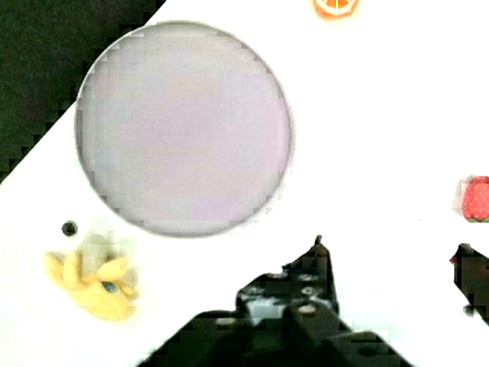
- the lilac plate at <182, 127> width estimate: 23.6 cm
